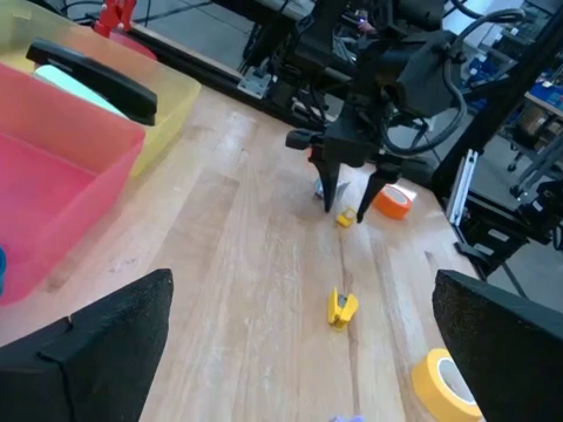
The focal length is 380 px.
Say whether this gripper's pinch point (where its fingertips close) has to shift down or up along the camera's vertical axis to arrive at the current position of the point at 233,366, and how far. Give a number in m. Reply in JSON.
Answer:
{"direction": "down", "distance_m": 0.094}

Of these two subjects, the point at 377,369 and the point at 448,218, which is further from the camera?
the point at 448,218

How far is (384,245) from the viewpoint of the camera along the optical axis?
519 mm

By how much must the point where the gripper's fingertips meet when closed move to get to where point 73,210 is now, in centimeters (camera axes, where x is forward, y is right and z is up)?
(13.5, -14.3, 2.1)

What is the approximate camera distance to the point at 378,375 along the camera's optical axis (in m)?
0.331

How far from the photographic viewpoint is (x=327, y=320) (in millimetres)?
358

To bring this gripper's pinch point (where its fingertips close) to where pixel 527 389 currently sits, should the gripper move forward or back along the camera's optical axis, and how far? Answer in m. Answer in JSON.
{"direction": "back", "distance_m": 0.035}

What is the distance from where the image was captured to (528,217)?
2.714ft

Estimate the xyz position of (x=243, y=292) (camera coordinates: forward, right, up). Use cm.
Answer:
(33.8, -3.4, -7.3)

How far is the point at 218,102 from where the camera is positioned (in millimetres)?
666

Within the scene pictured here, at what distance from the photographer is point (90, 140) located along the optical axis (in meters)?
0.355

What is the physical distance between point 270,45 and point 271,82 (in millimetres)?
211

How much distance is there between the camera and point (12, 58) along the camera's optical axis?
47.1 centimetres

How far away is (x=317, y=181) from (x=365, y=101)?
0.553 ft

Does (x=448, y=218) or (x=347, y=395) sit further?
(x=448, y=218)

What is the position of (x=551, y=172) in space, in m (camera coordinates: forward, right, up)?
(4.117, 2.851, 0.401)

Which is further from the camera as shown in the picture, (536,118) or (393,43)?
(536,118)

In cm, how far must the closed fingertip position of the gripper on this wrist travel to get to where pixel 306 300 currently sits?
26.7

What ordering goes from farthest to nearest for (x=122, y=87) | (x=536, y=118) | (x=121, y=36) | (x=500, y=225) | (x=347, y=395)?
(x=536, y=118), (x=500, y=225), (x=121, y=36), (x=122, y=87), (x=347, y=395)

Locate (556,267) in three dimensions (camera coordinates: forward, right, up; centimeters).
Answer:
(316.9, 223.9, -46.5)

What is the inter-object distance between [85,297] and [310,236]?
0.262m

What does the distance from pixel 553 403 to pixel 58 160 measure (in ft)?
1.338

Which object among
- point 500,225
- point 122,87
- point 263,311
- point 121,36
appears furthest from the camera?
point 500,225

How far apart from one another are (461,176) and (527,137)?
4.891 m

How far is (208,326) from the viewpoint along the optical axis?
0.963ft

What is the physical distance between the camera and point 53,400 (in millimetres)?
55
